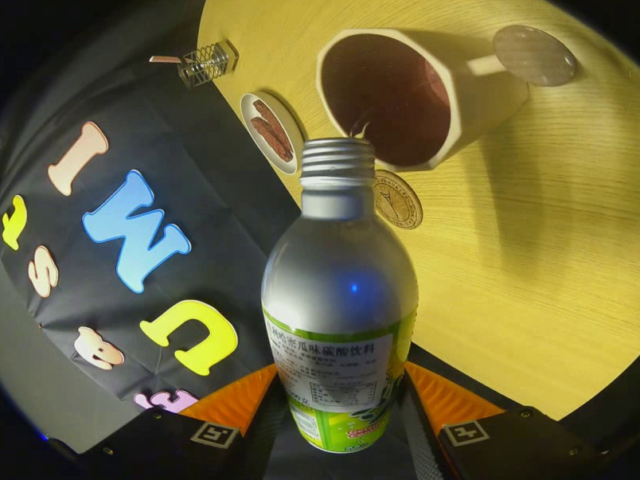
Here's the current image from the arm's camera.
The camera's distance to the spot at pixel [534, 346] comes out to 25.7 cm.
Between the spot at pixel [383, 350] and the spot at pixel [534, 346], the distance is 36.5 cm.
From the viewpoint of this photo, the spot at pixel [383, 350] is 8.4 cm away.
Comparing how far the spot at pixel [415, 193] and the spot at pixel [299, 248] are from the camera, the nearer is the spot at pixel [299, 248].
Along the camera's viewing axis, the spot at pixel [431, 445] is 5.5 cm out.
